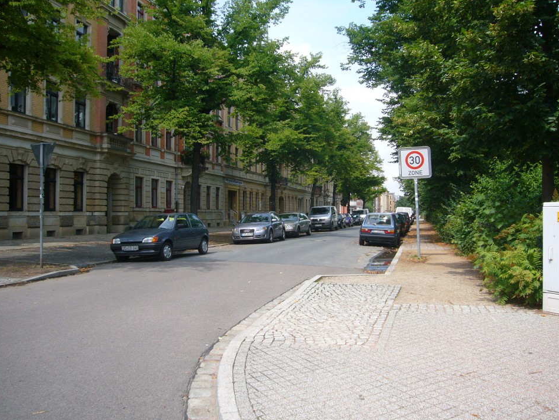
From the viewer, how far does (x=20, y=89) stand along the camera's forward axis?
14.3 m

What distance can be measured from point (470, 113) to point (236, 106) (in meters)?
15.8

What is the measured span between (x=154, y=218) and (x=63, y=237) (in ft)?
37.6

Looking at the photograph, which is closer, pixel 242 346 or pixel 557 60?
pixel 242 346

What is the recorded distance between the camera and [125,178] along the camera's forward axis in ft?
96.1

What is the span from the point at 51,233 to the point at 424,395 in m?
24.2

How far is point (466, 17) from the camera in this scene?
8.48 metres

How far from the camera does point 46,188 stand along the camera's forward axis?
23.5 meters

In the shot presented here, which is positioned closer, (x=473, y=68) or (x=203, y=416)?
(x=203, y=416)

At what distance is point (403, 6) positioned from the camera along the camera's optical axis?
14419 mm

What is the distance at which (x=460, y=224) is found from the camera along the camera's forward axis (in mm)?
13371

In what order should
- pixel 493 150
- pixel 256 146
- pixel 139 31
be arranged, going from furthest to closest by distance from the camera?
pixel 256 146 → pixel 139 31 → pixel 493 150

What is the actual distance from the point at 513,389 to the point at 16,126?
23.6 meters

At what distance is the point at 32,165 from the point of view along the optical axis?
22298 mm

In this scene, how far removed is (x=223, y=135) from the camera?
2351cm

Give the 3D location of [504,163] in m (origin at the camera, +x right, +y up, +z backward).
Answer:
(5.15, 1.06, -10.32)

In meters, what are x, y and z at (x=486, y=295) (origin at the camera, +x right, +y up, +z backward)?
(3.47, -1.43, -7.52)

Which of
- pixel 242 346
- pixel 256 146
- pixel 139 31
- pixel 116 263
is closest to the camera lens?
pixel 242 346

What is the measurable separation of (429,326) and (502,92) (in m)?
4.54

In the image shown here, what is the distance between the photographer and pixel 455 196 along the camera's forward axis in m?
17.4

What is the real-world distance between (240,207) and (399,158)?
115 ft

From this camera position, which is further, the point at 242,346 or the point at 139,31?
the point at 139,31

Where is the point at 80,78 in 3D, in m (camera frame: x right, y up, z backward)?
(-6.15, 4.08, -14.16)
